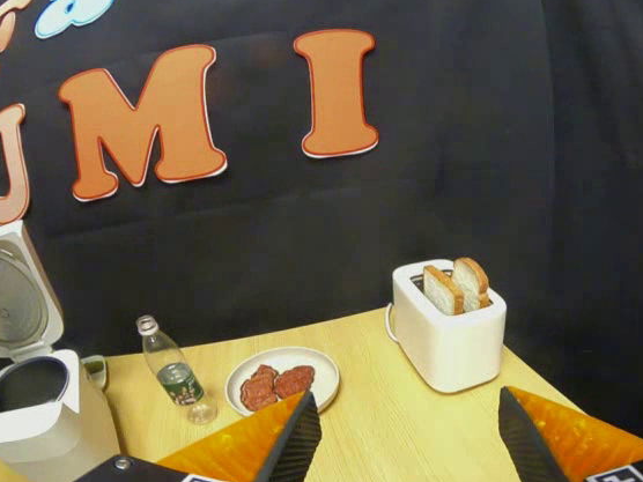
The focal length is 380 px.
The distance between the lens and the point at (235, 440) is 10.7 cm.
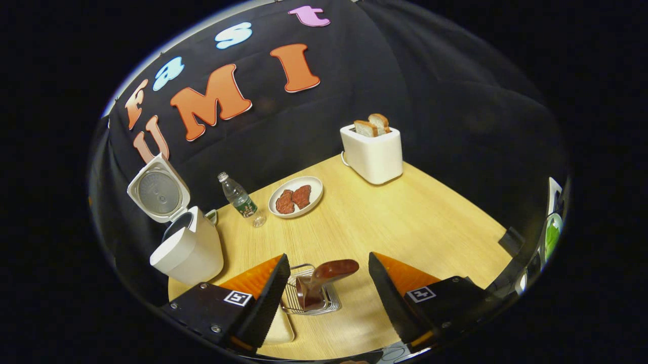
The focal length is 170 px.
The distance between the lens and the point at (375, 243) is 30.5 cm.
